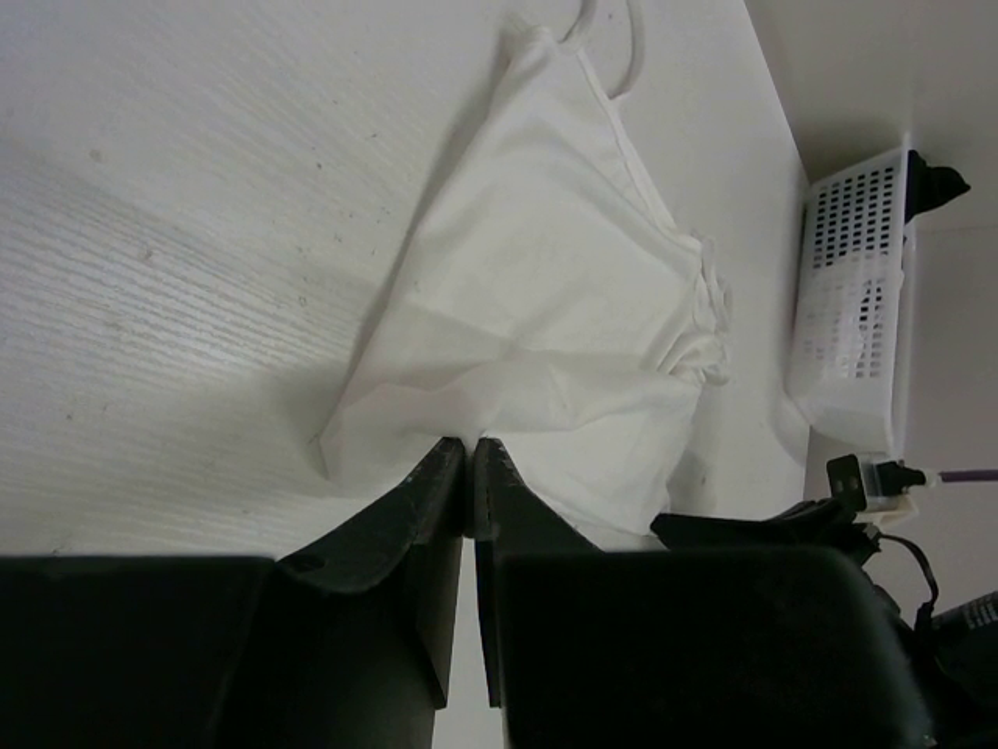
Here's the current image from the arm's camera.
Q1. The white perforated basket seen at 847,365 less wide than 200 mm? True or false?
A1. true

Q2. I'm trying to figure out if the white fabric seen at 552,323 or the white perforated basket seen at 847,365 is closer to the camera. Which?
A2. white fabric

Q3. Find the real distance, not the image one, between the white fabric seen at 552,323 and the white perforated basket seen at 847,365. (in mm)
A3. 483

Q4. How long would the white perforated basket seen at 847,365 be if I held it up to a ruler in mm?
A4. 323

